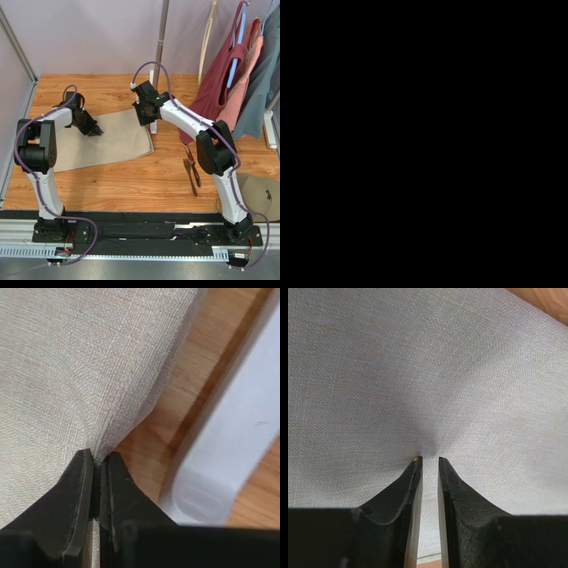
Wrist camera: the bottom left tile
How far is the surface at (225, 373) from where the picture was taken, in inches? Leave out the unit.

7.5

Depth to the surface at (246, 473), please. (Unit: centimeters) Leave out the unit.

19.3

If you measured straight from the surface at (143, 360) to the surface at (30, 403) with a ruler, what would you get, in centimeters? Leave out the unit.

6.1

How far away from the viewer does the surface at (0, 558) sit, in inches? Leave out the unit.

1.3

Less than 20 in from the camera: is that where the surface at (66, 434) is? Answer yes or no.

Yes.

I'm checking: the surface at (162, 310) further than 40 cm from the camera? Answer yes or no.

No.

